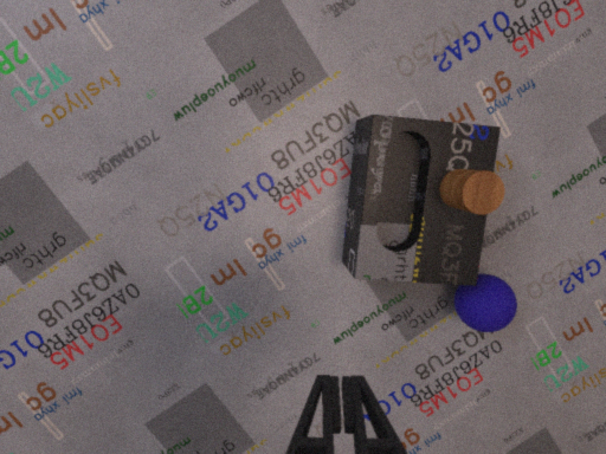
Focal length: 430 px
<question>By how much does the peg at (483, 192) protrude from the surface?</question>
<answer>29 mm</answer>
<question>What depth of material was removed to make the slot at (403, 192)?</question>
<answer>16 mm</answer>
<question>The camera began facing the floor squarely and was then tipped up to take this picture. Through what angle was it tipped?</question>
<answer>11°</answer>
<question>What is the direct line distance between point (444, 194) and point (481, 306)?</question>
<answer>84 mm</answer>
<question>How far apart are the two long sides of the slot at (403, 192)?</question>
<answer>27 mm</answer>
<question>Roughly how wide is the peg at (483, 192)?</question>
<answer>23 mm</answer>
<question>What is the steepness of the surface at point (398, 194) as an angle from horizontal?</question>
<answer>0°</answer>
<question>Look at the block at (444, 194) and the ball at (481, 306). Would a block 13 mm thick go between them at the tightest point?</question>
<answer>no</answer>
